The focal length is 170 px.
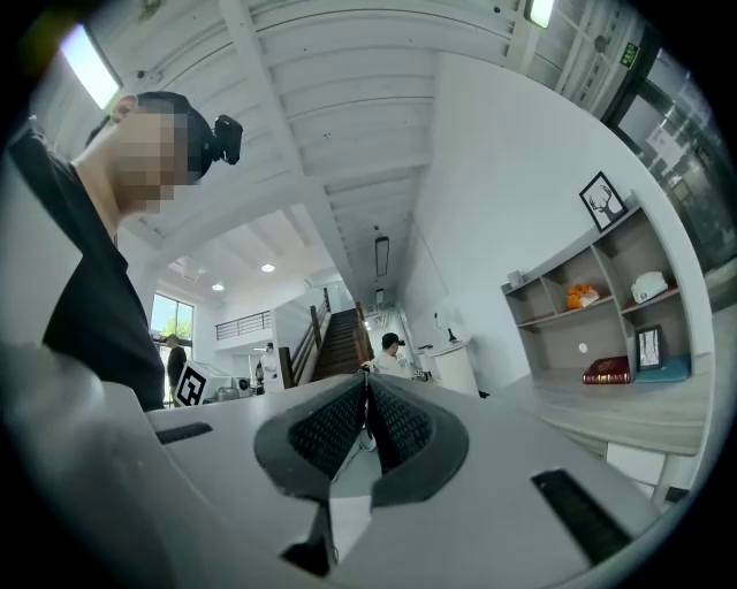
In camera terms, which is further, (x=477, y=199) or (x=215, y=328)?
(x=215, y=328)

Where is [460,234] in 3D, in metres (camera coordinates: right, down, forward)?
(0.850, -0.524, 1.469)

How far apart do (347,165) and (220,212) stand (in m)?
1.419

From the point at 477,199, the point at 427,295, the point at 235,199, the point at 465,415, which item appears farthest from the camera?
the point at 427,295

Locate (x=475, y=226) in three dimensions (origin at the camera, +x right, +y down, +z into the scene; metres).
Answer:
(0.853, -0.517, 1.223)

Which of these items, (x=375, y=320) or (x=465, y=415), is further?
(x=375, y=320)

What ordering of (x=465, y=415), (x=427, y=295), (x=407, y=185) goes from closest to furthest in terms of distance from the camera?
(x=465, y=415), (x=407, y=185), (x=427, y=295)

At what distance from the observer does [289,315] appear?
3727mm

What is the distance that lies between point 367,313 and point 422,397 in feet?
17.530

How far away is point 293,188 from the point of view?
1.487 m

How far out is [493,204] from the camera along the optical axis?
0.952 m

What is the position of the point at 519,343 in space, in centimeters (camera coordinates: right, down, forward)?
(108.2, 38.1, 98.6)

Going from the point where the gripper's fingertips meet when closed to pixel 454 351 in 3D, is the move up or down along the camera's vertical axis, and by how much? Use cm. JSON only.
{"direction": "down", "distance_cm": 47.6}

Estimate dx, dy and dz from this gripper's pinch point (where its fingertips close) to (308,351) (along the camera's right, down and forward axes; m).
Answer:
(-1.461, 1.432, 3.857)

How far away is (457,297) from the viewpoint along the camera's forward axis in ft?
5.962

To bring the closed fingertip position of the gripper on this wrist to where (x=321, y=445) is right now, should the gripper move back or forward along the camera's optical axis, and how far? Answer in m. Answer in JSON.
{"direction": "back", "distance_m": 0.041}

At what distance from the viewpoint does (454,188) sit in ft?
4.309

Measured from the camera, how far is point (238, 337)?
363.5cm

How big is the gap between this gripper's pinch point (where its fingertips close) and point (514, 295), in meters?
1.242

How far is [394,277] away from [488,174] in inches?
139.54

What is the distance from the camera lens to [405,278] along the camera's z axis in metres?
3.911

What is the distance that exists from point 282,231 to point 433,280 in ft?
8.219

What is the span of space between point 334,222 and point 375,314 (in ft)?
11.945

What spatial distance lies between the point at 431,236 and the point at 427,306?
1281 millimetres

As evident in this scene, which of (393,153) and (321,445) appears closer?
(321,445)

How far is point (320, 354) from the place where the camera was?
4.514 metres

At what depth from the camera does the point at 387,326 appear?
5.177 metres
